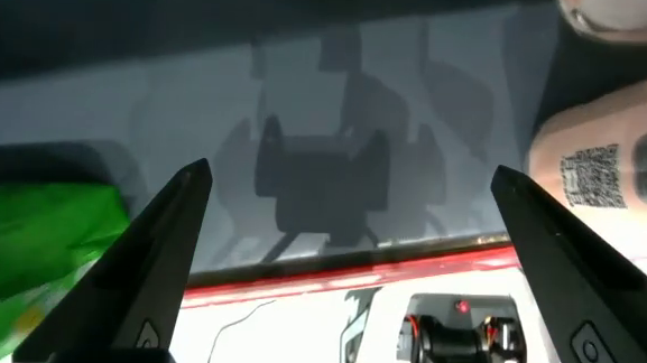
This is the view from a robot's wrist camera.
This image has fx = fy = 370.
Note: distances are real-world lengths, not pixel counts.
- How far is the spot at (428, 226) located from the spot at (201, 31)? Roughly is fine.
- 18 cm
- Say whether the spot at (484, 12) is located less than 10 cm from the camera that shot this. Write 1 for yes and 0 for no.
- 0
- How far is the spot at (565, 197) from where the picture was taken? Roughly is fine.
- 18 cm
